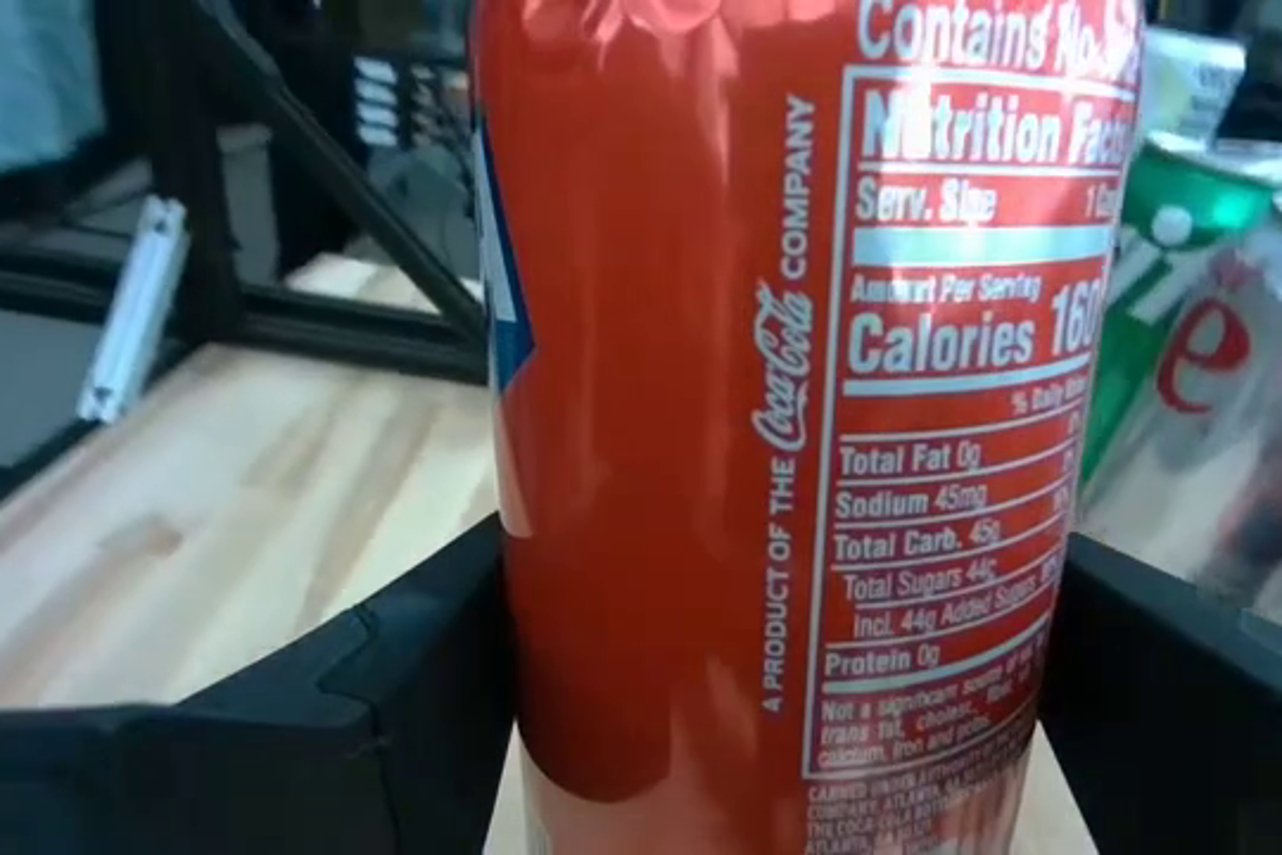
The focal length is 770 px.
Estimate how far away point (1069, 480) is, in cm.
7.6
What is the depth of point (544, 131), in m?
0.060
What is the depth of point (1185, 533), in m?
0.209
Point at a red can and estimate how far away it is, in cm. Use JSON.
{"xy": [803, 181], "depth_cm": 5.6}
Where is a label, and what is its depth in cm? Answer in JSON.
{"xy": [972, 186], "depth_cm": 5.8}
